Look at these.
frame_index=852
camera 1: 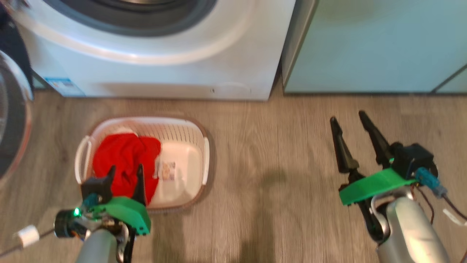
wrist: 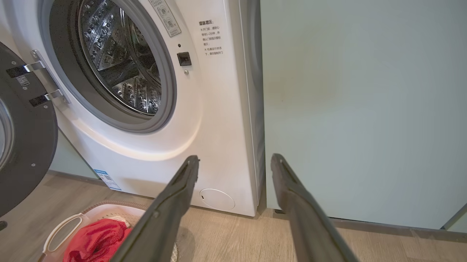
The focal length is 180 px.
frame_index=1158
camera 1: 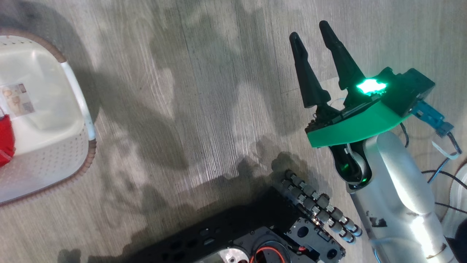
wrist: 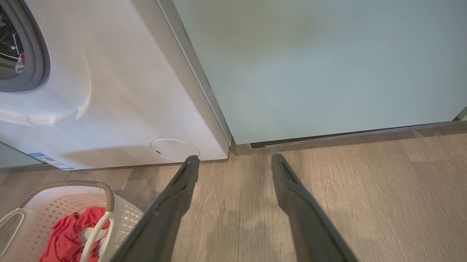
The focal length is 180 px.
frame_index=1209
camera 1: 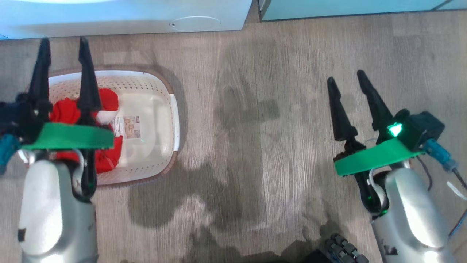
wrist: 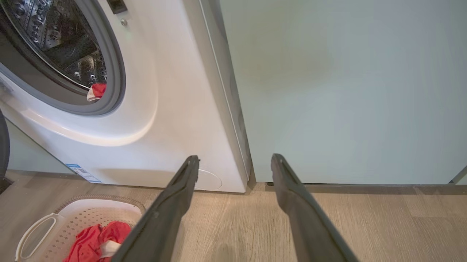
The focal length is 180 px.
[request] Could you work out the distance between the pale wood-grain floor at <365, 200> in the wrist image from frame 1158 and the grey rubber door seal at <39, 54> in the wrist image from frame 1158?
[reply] 59.9 cm.
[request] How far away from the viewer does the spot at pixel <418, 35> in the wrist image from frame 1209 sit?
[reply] 18.7 cm.
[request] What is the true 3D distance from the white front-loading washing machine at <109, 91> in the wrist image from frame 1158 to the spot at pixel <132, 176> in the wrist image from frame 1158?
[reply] 34.2 cm.
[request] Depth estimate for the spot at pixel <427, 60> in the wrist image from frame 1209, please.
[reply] 20.4 cm.
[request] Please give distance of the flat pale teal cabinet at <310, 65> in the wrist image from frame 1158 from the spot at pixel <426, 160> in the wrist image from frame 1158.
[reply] 35.3 cm.
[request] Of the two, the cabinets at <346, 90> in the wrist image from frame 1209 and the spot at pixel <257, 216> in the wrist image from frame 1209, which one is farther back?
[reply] The spot at pixel <257, 216> in the wrist image from frame 1209.
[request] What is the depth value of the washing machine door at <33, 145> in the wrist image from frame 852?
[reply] 41.9 cm.
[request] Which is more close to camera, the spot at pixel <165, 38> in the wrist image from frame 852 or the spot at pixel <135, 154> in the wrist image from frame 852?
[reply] The spot at pixel <165, 38> in the wrist image from frame 852.
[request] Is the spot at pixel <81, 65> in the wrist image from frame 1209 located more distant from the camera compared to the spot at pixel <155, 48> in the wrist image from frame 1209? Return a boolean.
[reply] True
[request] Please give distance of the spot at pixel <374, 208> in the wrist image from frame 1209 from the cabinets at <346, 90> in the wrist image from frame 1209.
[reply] 35.3 cm.
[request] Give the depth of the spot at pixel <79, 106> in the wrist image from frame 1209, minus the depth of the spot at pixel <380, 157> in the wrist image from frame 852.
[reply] 6.4 cm.
